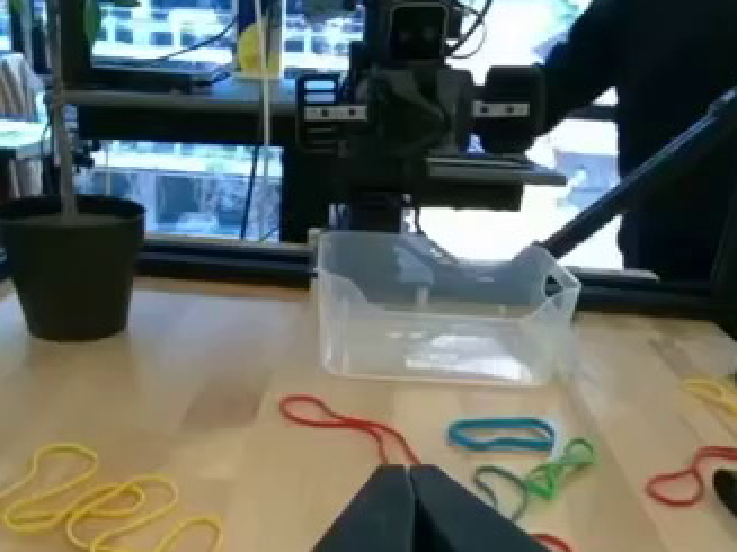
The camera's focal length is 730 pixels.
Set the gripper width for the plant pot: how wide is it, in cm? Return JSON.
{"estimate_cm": 9.3}

